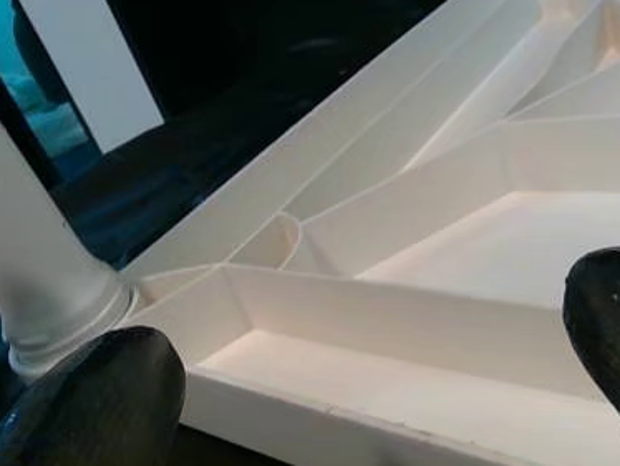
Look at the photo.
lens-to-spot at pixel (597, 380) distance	95 millimetres.
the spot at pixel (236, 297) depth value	259 millimetres.
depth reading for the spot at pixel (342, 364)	231 millimetres.
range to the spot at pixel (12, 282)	239 millimetres.
